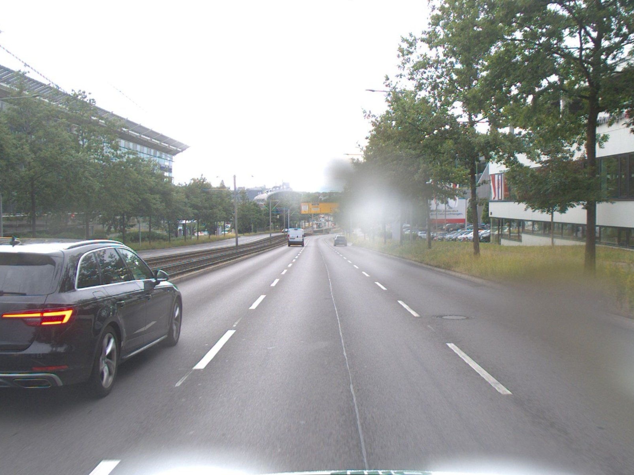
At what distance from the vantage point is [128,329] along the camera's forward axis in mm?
6564

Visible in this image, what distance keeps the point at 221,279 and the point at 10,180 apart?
2863cm

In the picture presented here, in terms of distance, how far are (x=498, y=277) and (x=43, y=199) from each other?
2040 inches

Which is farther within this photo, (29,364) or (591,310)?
(591,310)

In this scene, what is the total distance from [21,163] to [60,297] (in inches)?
1588

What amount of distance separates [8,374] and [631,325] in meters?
9.44

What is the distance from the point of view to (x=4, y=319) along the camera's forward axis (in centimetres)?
446

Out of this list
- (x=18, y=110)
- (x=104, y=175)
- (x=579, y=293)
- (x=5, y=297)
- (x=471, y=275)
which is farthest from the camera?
(x=104, y=175)

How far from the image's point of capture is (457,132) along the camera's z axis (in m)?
26.1

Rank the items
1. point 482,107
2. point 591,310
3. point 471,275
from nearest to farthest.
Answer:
point 591,310 → point 482,107 → point 471,275

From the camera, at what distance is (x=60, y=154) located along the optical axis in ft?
168

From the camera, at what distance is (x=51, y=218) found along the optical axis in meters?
62.2

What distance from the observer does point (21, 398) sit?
4.45 metres

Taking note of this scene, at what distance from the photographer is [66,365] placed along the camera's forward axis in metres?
5.11

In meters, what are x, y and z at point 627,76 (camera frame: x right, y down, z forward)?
(7.44, -3.68, 14.99)

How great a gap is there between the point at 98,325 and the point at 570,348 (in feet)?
19.9

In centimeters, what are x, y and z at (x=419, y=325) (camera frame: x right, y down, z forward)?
(176, 144, 1093)

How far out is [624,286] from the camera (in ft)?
39.5

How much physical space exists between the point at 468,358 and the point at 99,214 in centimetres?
6327

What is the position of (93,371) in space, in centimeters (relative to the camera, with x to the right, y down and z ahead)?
(-196, 112, 572)

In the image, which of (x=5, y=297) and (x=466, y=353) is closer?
(x=5, y=297)

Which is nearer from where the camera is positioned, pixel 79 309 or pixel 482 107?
pixel 79 309

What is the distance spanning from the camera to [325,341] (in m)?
9.27
